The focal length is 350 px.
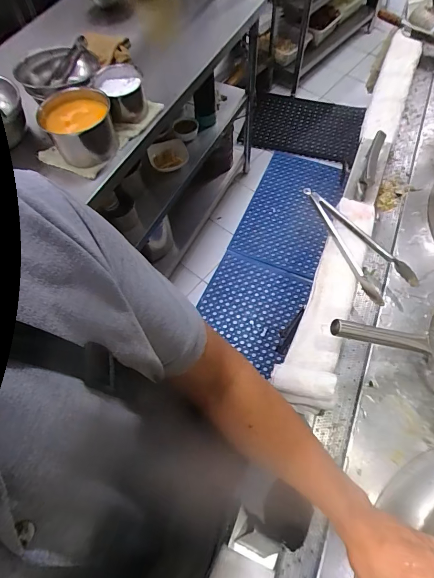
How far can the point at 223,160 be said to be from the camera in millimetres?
1768

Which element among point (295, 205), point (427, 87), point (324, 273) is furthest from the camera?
point (295, 205)

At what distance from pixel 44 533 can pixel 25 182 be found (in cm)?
21.0

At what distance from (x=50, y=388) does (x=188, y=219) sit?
65.40 inches

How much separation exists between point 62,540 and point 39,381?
91 millimetres

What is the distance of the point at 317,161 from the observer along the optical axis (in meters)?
2.139

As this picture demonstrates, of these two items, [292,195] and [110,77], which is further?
[292,195]

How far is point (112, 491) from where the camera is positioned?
0.729 ft

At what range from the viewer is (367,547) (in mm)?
387

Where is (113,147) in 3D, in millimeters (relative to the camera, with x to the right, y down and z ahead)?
(-284, -390, 958)

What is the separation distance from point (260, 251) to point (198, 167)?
21.04 inches

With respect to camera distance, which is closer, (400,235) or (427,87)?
(400,235)

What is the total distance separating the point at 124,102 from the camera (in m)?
0.965

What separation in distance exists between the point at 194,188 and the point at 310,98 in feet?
4.254

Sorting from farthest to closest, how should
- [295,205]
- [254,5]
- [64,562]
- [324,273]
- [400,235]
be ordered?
[295,205] > [254,5] > [400,235] > [324,273] > [64,562]

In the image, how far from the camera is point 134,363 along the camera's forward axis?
26.5 cm

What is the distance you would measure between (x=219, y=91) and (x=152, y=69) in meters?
0.439

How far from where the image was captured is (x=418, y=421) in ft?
2.288

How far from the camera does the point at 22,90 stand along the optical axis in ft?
3.030

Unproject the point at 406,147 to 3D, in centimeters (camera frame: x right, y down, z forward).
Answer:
(57.0, -42.6, 105.2)

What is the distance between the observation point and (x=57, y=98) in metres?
0.891

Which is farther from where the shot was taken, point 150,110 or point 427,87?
point 427,87

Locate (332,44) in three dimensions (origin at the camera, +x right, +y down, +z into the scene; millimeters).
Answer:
(781, -1662, 2371)
